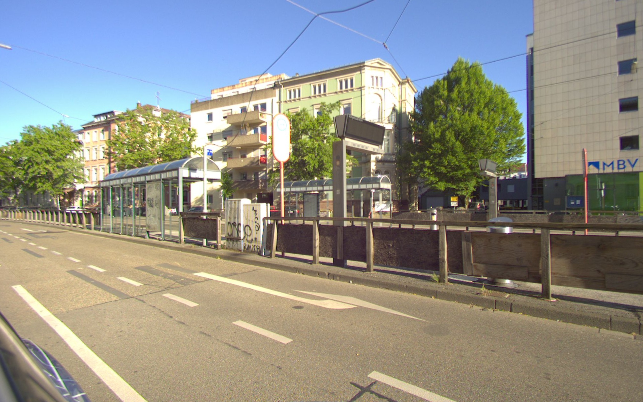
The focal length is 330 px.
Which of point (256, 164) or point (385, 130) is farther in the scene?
point (256, 164)

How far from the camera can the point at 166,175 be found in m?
12.1

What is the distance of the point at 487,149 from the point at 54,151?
6056 centimetres

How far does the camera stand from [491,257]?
16.6 feet

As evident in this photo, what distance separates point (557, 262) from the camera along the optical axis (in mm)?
4512

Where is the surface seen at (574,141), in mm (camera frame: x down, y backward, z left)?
(-5426, -31711, -24495)

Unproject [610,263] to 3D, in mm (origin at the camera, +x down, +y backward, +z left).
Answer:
(781, -4197, -3689)

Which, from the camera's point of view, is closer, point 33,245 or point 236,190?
point 33,245

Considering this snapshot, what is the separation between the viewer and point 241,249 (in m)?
9.26

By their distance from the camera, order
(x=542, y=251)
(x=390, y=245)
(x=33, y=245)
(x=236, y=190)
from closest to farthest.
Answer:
(x=542, y=251), (x=390, y=245), (x=33, y=245), (x=236, y=190)

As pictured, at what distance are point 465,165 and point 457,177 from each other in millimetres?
5830

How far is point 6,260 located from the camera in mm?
9418

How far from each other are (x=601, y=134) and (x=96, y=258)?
39111mm

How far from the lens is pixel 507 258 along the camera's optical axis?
16.2ft

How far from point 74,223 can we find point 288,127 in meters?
18.8

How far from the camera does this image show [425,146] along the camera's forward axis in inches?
1222

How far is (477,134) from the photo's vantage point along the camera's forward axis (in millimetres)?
27601

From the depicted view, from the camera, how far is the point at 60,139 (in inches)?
2138

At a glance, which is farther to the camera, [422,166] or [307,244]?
[422,166]

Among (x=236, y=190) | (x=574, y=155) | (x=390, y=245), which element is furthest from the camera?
(x=236, y=190)

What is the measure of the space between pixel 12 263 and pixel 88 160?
62.5 meters

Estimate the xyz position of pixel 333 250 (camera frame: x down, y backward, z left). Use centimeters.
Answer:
(105, -714, -37)

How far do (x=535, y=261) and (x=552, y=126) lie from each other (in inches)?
1399
